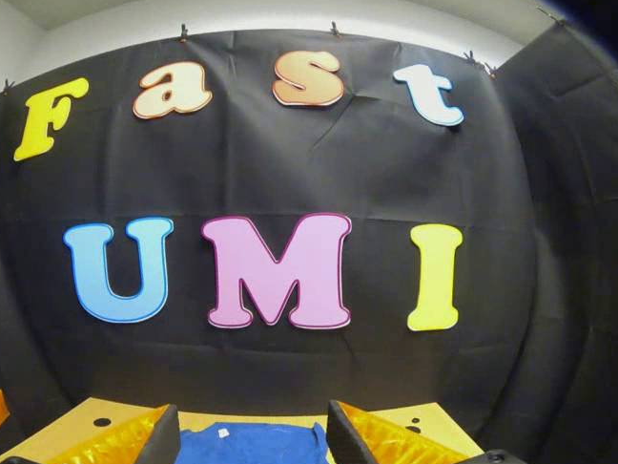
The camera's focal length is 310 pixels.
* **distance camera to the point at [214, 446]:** 50.4 cm
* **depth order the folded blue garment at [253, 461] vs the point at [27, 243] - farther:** the point at [27, 243]
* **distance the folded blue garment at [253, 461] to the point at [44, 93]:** 134.9 cm
